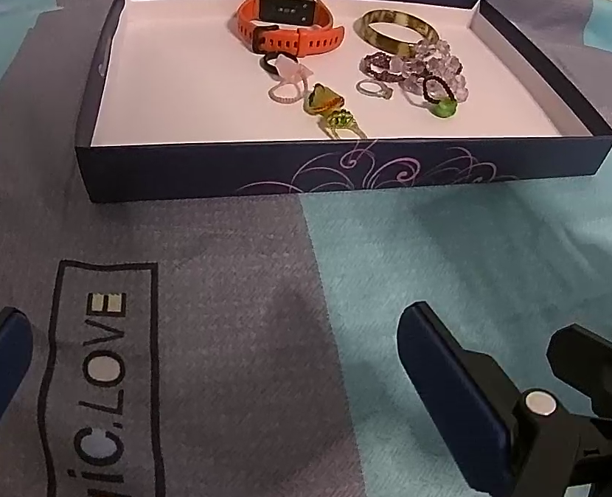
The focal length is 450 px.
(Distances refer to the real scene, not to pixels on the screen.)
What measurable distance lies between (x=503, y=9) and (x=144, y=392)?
1.562 feet

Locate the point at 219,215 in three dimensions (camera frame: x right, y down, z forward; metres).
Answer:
(-0.036, -0.014, 0.189)

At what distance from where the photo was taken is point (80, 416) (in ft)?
0.418

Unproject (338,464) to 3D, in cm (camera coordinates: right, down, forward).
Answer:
(1.3, 7.0, 13.6)

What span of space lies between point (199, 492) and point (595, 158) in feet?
0.869

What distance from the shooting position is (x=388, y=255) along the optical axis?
0.190 m

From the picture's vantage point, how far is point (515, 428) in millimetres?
74

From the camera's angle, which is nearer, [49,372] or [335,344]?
[49,372]

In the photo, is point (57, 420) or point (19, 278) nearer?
point (57, 420)

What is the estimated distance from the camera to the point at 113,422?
0.129 meters

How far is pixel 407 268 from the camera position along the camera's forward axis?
18.8cm

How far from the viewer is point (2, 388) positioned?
8.1 cm

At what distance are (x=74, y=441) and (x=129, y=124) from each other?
0.509ft

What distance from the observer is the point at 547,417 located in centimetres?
7.3

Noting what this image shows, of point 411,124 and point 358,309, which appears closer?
point 358,309

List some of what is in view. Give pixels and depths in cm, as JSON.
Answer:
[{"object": "navy tray", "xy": [346, 167], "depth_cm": 19.3}, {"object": "cloth-covered bench", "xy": [246, 296], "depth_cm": 16.8}, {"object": "jewelry", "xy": [380, 62], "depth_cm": 27.7}]

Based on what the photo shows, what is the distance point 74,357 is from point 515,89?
12.56 inches

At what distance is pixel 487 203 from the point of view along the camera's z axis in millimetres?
219
